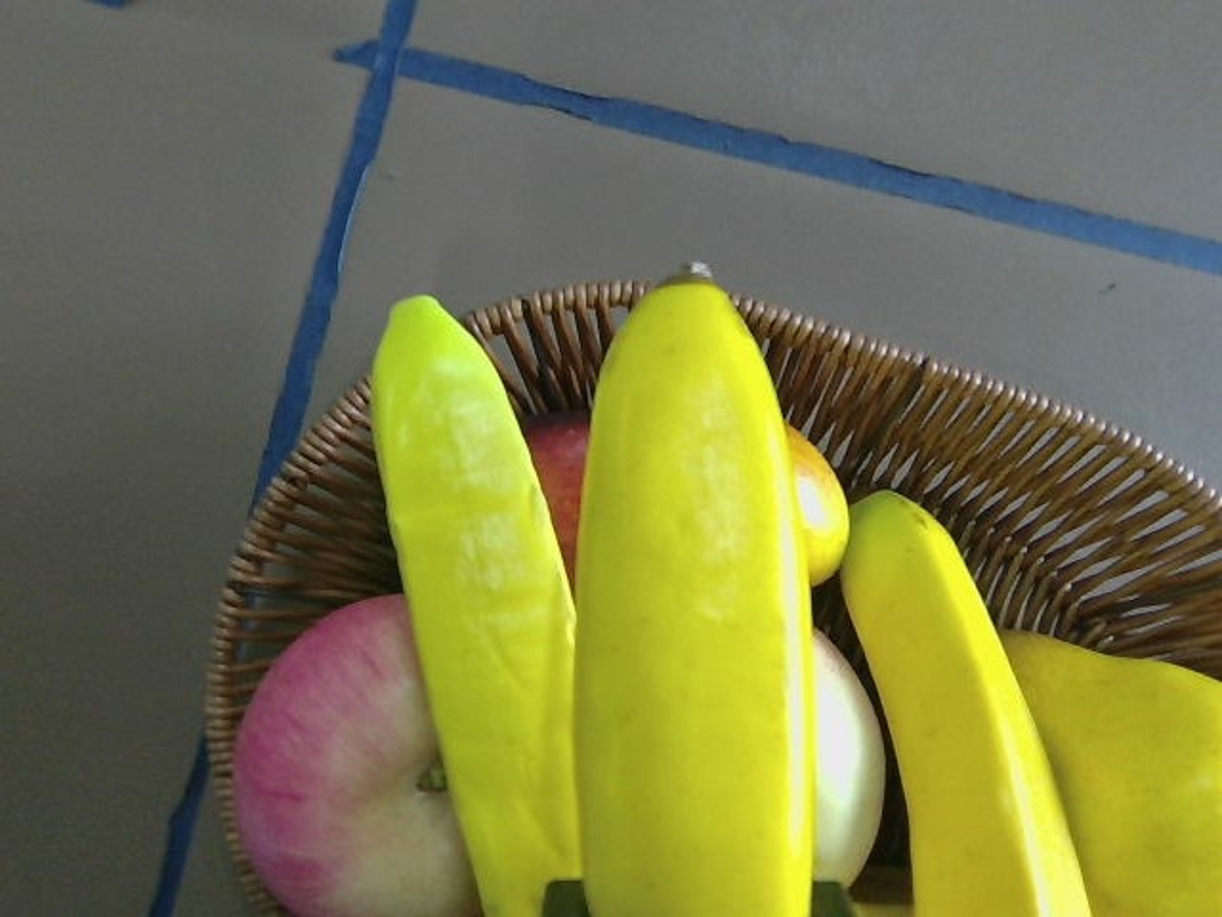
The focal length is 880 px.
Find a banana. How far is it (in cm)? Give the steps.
Location: (995, 854)
Edge pixels: (889, 724), (1021, 694)
Size in pixels = sqrt((1021 - 889)^2 + (724 - 694)^2) = 135 px
True size: about 3.1 cm
Depth = focal length * true size / size in pixels = 880 * 3.1 / 135 = 20.2 cm
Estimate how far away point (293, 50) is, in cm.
29.1
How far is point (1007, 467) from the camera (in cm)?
25.1
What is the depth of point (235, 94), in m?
0.29
